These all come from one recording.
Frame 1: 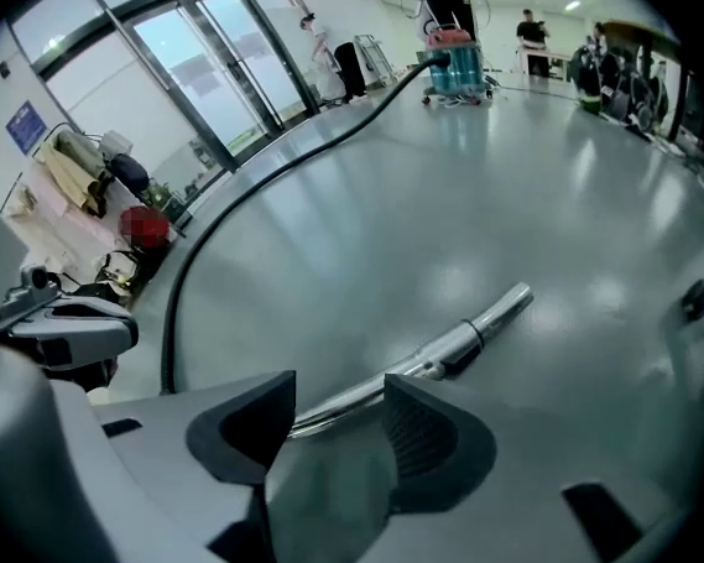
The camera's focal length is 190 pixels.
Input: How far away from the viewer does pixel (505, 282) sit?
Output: About 245 mm.
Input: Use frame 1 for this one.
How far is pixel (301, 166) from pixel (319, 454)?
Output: About 1094 mm.
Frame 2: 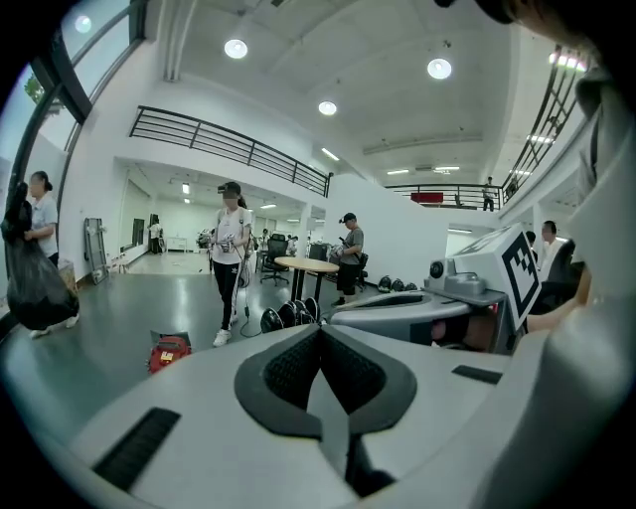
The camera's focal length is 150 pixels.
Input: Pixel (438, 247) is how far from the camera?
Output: About 3239 mm.
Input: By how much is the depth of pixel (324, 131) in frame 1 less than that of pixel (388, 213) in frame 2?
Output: 2847 mm.
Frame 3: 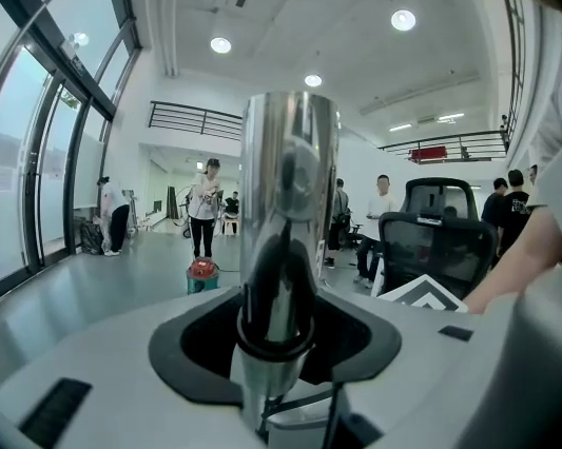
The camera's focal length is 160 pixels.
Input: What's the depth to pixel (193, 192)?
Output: About 1787 mm.
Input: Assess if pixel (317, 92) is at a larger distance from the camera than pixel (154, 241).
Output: Yes.
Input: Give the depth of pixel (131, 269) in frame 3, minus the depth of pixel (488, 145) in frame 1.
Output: 1258 mm.
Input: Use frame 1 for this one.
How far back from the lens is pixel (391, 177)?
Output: About 503 mm.
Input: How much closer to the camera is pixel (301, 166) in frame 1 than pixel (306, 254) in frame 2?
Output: 4477 mm.
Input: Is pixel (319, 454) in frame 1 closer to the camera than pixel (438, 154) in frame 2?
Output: Yes.
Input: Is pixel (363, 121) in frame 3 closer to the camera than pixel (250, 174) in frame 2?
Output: No.
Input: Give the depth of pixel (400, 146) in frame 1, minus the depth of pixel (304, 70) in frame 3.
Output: -3511 mm.
